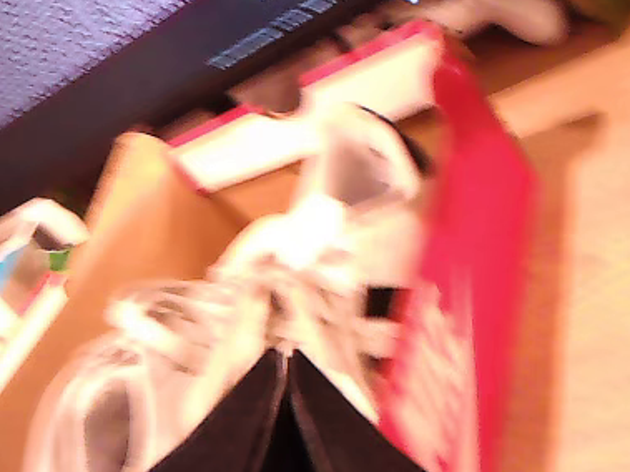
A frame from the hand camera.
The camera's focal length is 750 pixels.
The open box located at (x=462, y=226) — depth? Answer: 13.2 inches
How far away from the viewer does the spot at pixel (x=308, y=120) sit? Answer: 17.4 inches
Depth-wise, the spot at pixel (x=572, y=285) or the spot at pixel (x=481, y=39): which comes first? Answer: the spot at pixel (x=572, y=285)
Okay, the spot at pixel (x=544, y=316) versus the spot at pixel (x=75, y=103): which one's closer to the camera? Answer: the spot at pixel (x=544, y=316)
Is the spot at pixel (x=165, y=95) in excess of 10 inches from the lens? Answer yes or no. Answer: yes
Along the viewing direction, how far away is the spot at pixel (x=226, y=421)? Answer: 4.0 inches
